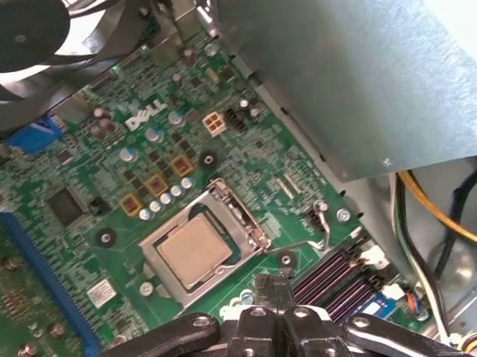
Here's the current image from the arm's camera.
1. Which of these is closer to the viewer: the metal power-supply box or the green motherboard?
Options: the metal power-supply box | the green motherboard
the metal power-supply box
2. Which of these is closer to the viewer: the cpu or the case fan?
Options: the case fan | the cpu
the case fan
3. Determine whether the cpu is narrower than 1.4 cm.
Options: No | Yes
No
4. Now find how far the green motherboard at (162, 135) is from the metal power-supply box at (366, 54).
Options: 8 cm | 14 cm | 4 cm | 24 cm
14 cm
